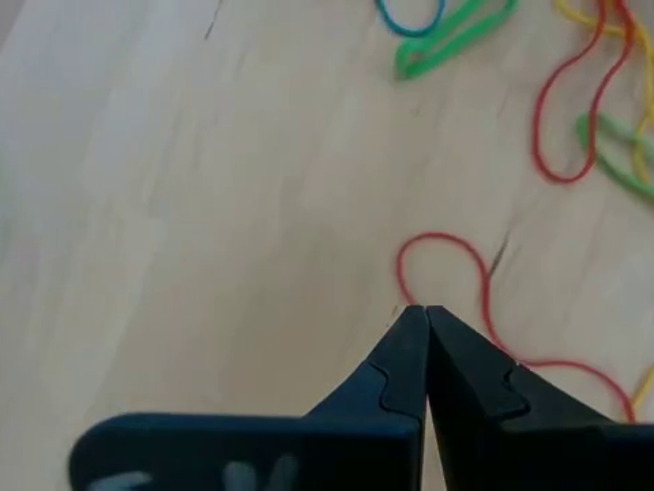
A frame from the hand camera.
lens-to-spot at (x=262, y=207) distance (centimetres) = 20.2
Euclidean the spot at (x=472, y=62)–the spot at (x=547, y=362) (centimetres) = 14.9
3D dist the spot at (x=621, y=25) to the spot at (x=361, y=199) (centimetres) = 16.3
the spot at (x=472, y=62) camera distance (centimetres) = 20.9
